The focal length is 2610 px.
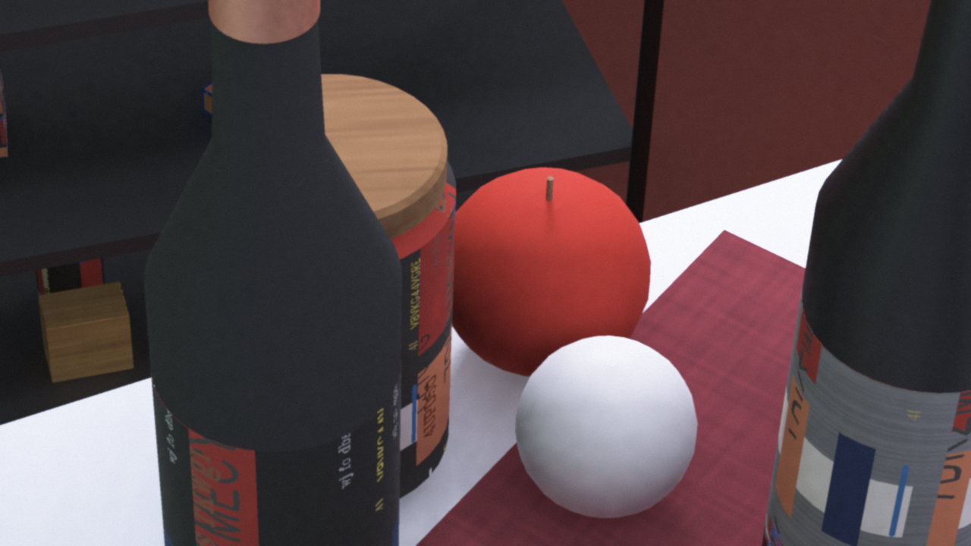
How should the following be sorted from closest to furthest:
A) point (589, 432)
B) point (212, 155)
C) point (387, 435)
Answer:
point (212, 155)
point (387, 435)
point (589, 432)

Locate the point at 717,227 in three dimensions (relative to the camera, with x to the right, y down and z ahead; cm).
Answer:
(9.5, -1.9, 107.1)

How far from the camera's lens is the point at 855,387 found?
2.636 feet

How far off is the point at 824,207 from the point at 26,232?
1.39 metres

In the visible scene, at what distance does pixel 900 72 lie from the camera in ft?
8.75

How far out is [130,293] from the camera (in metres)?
2.37

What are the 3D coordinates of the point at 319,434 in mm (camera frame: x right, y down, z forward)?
(-49, 48, 767)

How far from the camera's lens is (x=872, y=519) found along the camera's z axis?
2.742ft

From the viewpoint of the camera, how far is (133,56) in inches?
89.14

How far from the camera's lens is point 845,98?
2.63 meters

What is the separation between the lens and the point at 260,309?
73.7cm

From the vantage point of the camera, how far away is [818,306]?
80.3 centimetres

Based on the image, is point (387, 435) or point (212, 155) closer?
point (212, 155)

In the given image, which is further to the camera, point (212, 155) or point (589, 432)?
point (589, 432)

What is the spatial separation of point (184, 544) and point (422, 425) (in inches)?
5.57

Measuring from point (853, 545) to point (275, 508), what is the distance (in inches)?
7.62

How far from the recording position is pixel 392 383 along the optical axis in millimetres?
783

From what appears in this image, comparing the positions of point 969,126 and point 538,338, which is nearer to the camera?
point 969,126

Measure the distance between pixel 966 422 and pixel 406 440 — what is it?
21.7 centimetres

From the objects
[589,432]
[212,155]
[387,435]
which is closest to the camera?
[212,155]

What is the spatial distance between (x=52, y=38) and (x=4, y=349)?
1.501 feet

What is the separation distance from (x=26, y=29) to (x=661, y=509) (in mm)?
1085

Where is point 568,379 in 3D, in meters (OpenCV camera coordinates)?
(0.029, 0.037, 0.917)
